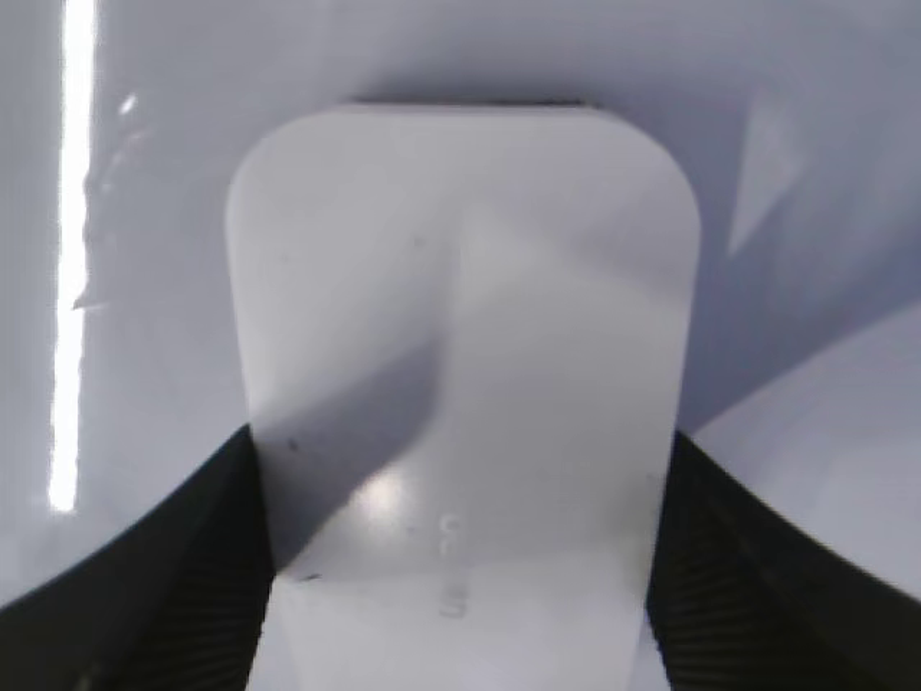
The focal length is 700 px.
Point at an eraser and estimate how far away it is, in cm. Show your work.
Pixel: (462, 330)
Endpoints: (246, 397), (678, 397)
Size in the image = 678 - 246 = 432 px
Physical size: about 6.5 cm
Distance = focal length * physical size / size in the image = 700 * 6.5 / 432 = 10.5 cm
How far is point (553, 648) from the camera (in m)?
0.121
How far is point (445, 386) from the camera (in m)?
0.106
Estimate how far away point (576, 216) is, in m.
0.096
